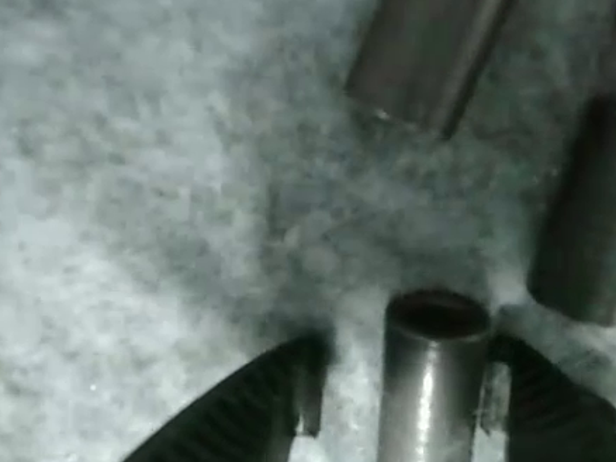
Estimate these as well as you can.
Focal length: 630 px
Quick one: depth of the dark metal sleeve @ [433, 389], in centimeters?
11.4 cm.
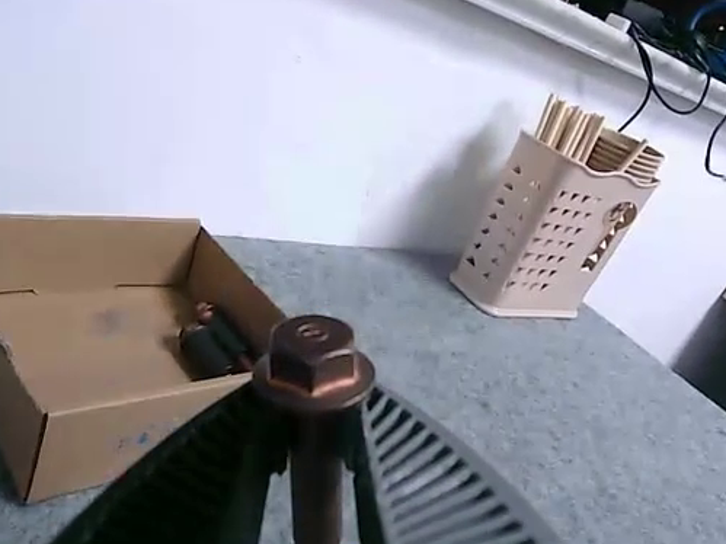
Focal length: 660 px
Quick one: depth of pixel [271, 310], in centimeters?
38.6 cm.
